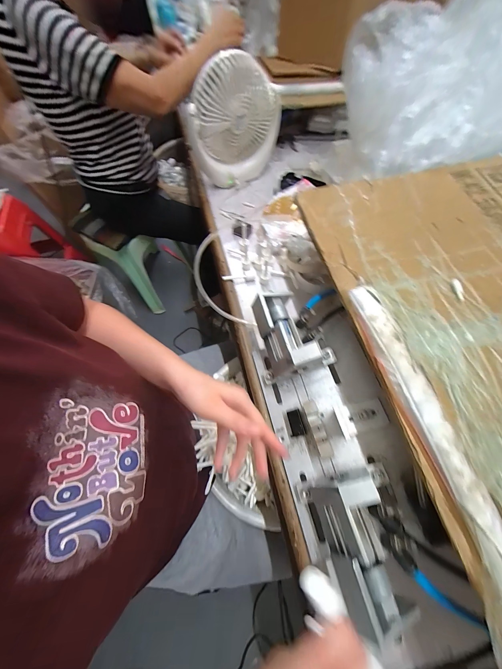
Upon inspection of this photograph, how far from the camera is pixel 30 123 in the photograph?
1351mm

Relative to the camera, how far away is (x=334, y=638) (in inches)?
6.54

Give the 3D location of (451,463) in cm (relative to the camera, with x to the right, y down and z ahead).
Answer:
(17.5, 11.2, 20.9)

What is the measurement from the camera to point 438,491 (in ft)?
0.692

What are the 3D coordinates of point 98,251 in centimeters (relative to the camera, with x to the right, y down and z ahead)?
(-59.7, -32.7, 93.5)

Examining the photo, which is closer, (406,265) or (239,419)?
(239,419)

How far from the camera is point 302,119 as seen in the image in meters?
0.676

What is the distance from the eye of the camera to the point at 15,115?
53.91 inches

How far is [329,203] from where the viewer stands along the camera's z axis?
1.234 ft

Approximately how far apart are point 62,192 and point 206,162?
2.796 feet

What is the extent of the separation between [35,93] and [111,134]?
6.26 inches

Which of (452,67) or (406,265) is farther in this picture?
(452,67)

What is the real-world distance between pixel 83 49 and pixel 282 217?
49.6 centimetres

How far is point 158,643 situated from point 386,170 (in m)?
1.518

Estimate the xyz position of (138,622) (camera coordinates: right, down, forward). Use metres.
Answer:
(-0.398, 1.023, 0.846)

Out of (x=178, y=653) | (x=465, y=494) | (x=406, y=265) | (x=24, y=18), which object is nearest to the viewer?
(x=465, y=494)

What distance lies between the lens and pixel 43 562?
158 mm

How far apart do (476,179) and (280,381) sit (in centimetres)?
46.1

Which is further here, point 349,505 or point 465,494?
point 349,505

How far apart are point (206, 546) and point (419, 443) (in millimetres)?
395

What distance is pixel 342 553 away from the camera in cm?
24.4

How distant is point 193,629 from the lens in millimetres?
839

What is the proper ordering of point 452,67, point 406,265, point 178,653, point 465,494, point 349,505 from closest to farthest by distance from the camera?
point 465,494
point 349,505
point 406,265
point 452,67
point 178,653
